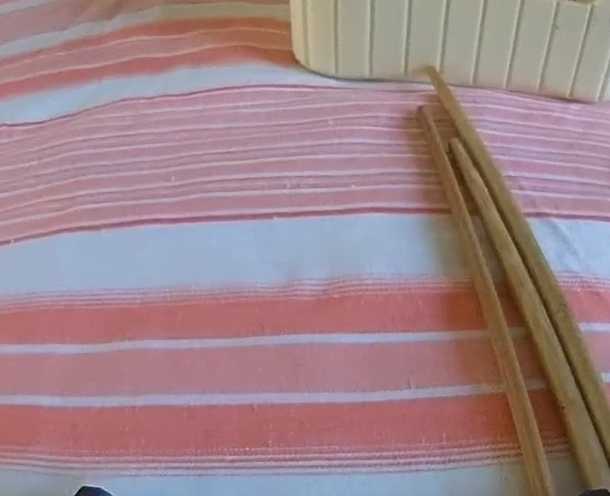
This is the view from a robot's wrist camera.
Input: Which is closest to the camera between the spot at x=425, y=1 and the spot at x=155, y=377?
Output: The spot at x=155, y=377.
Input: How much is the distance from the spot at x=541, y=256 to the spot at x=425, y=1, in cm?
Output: About 11.7 centimetres.
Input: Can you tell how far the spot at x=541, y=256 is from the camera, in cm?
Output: About 15.3 centimetres.
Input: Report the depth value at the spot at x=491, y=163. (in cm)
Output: About 18.2 centimetres.
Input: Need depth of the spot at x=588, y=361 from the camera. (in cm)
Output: About 12.7 centimetres.
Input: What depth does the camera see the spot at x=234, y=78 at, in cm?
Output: About 23.7 centimetres.
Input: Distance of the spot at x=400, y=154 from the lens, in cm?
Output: About 19.1 centimetres.
